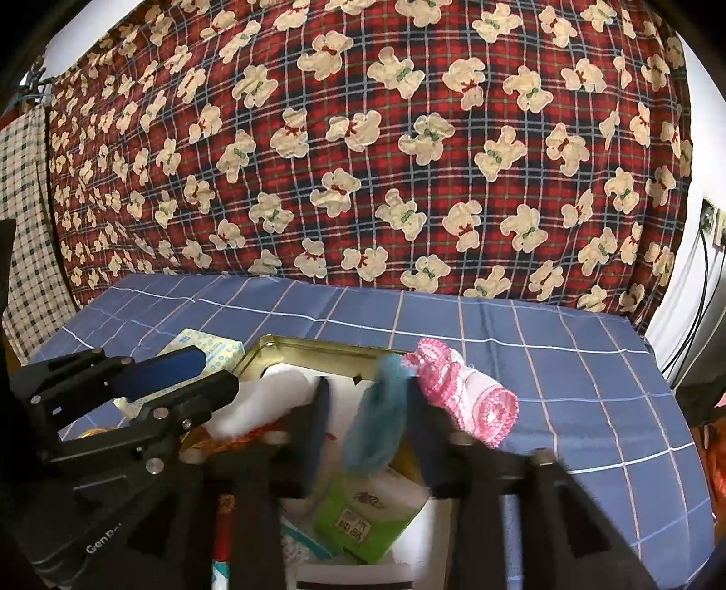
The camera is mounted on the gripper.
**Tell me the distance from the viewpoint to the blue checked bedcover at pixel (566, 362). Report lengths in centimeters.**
28.9

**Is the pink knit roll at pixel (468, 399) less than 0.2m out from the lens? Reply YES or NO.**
YES.

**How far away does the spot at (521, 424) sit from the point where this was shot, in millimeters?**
226

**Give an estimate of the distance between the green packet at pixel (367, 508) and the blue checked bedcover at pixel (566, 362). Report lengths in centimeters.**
31.0

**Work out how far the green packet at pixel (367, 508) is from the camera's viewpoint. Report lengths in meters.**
0.121

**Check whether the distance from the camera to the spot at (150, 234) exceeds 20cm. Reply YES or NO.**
YES.

